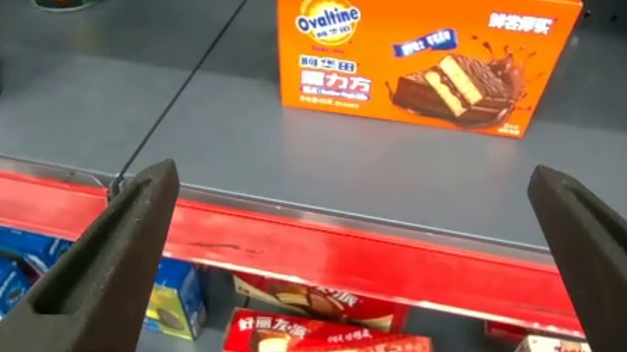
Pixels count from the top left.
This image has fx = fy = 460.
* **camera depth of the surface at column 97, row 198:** 289 millimetres
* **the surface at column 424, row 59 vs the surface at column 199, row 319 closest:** the surface at column 424, row 59
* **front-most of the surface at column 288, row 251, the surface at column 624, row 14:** the surface at column 288, row 251
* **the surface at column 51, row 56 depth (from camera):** 372 millimetres
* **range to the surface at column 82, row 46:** 379 millimetres
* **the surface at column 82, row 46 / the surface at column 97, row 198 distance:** 158 millimetres
